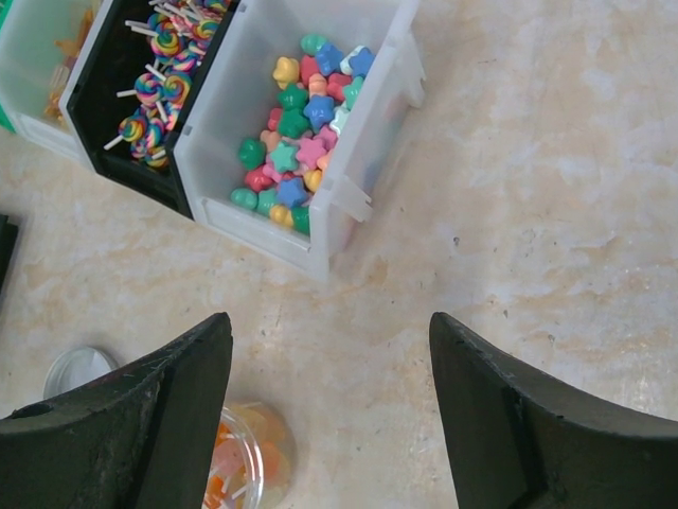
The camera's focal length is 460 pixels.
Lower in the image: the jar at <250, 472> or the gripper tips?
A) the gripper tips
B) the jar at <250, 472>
B

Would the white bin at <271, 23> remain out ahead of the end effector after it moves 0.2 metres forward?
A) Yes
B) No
A

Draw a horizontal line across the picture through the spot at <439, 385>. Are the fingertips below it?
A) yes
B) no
B

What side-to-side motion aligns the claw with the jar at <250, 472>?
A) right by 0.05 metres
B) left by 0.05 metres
B

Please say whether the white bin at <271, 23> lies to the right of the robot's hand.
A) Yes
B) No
B

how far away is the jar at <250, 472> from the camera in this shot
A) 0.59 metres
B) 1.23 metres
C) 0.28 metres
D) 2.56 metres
C

